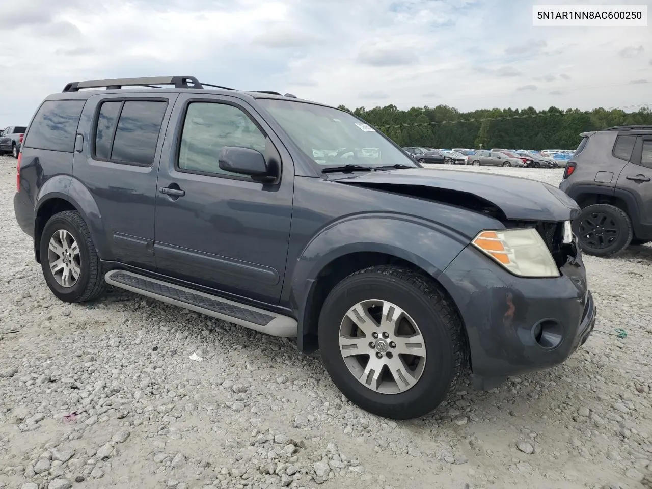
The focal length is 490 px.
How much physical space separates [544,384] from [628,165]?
4.91 metres

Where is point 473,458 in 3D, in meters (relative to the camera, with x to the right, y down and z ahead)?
(0.75, 1.08, 2.47)

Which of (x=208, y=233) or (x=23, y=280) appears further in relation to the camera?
(x=23, y=280)

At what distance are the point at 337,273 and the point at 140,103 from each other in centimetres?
221

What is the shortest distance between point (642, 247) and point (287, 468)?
7.46 m

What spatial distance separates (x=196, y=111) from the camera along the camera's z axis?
11.6 feet

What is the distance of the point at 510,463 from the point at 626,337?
2232 mm

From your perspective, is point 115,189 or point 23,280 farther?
point 23,280

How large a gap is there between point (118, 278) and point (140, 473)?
6.57ft

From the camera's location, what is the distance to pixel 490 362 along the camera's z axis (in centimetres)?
244

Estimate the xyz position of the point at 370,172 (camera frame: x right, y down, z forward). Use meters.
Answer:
(0.29, -0.47, 3.21)

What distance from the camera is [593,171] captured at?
276 inches

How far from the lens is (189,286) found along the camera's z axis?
11.8 ft

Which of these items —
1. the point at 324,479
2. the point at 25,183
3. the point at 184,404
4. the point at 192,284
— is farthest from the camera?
the point at 25,183

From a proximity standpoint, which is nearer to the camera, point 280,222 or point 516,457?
point 516,457

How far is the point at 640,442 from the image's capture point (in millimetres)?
2615

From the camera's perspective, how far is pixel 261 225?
3.08 meters

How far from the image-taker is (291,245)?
2.98 meters

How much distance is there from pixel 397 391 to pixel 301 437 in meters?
0.57

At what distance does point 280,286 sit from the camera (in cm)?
307

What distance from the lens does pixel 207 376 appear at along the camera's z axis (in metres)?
3.20

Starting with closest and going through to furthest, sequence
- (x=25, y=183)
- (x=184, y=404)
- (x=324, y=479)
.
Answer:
1. (x=324, y=479)
2. (x=184, y=404)
3. (x=25, y=183)

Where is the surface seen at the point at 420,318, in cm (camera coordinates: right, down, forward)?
(48, 38, 251)
